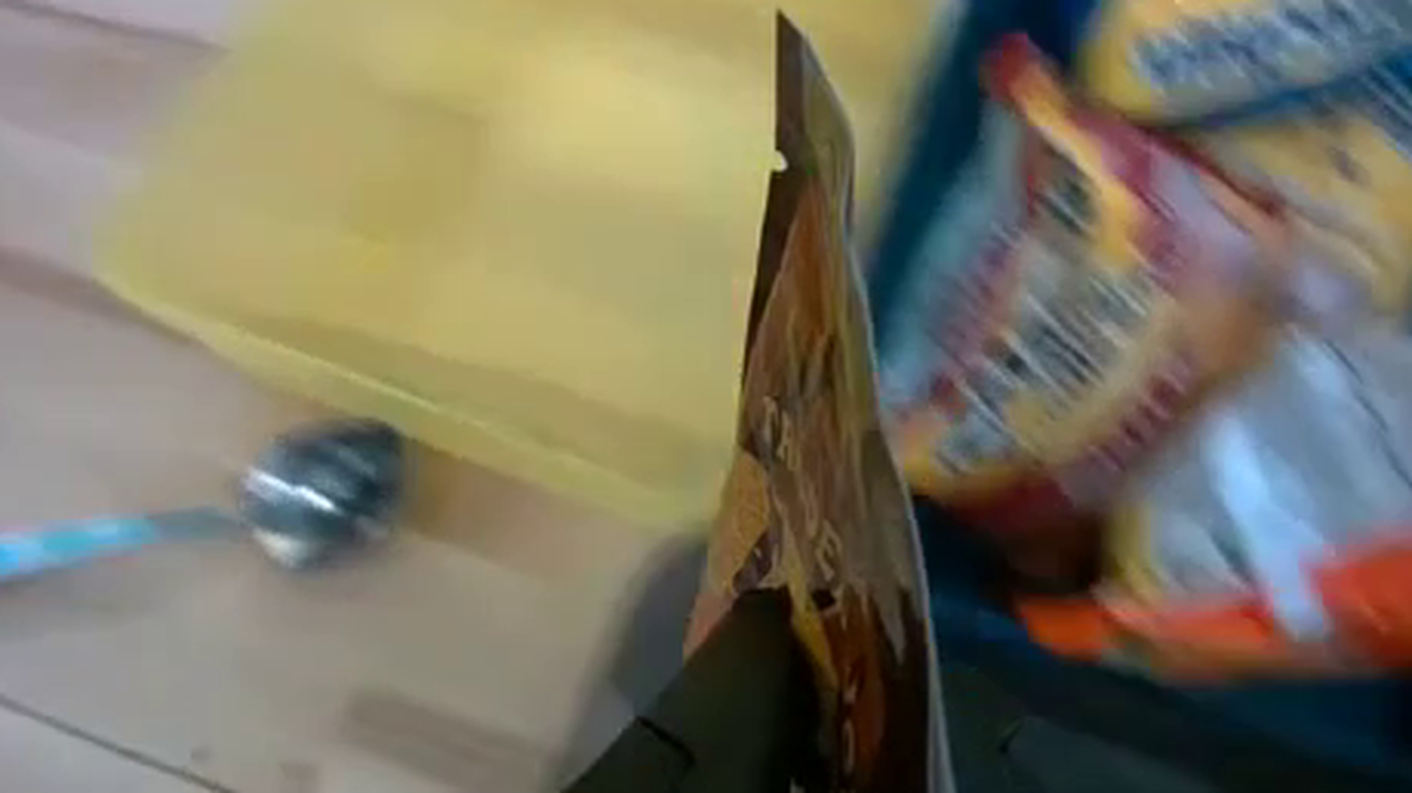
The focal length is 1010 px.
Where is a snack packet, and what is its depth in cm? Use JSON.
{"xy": [1385, 499], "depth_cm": 18.3}
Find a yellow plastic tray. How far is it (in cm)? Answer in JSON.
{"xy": [441, 216], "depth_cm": 33.7}
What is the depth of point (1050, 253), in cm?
21.5
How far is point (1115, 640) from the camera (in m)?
0.205
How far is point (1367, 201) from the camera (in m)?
0.276
